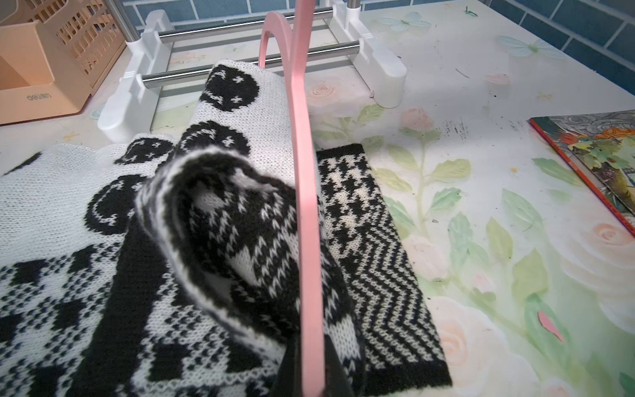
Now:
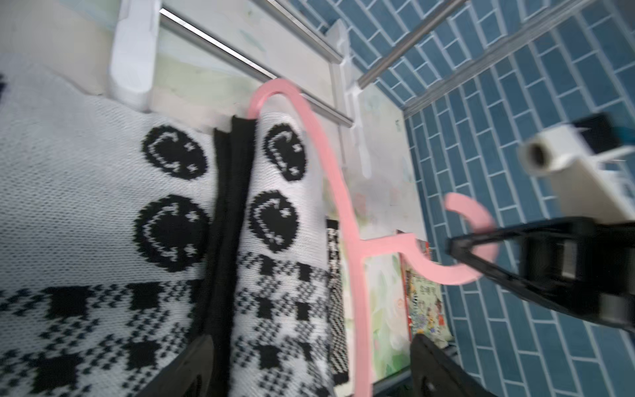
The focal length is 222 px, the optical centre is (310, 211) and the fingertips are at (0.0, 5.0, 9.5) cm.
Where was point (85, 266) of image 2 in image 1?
[47, 245]
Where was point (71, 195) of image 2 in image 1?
[53, 200]
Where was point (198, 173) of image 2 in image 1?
[155, 156]
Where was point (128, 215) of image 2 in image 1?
[86, 202]
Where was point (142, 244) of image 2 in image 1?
[88, 219]
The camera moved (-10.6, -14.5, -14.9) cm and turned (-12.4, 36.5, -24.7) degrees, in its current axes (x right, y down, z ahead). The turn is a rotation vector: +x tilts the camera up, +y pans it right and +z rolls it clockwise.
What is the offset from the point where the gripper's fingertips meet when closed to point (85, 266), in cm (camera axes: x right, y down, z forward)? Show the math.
Same point in image 1: (47, 245)
Lens distortion: small
With the camera's turn undone = (47, 245) rotated by (12.4, -36.5, 24.7) degrees = (-4567, -1703)
Disparity in x = -4567 - 85 = -4652 px
Pixels from centre = -4567 - 310 = -4877 px
Depth = (focal length * move right - pixels from centre * move ahead) / disparity = (222 * (-10.6) - (-4877) * (-14.9)) / (-4652) = (-2353.2 - 72667.3) / (-4652) = -75020.5 / (-4652) = 16.1 cm
Right of the camera: about -16.5 cm
Down from the camera: about 3.6 cm
From the fingertips = (right, down, depth) - fingertips = (-16.5, 3.6, 16.1) - (0.0, 5.0, 9.5) = (-16.5, -1.4, 6.6) cm
Between the fingers? no
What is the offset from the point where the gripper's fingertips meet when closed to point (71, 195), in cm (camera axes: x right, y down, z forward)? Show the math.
Same point in image 1: (53, 200)
Lens distortion: small
With the camera's turn undone = (53, 200) rotated by (12.4, -36.5, 24.7) degrees = (-3955, -2149)
Disparity in x = -3955 - 71 = -4026 px
Pixels from centre = -3955 - 310 = -4265 px
Depth = (focal length * move right - pixels from centre * move ahead) / disparity = (222 * (-10.6) - (-4265) * (-14.9)) / (-4026) = (-2353.2 - 63548.5) / (-4026) = -65901.7 / (-4026) = 16.4 cm
Right of the camera = (x - centre x) * depth / focal length = (71 - 310) * 16.4 / 222 = -17.7 cm
Down from the camera = (y - centre y) * depth / focal length = (195 - 211) * 16.4 / 222 = -1.2 cm
From the fingertips = (right, down, depth) - fingertips = (-17.7, -1.2, 16.4) - (0.0, 5.0, 9.5) = (-17.7, -6.2, 6.9) cm
Between the fingers? no
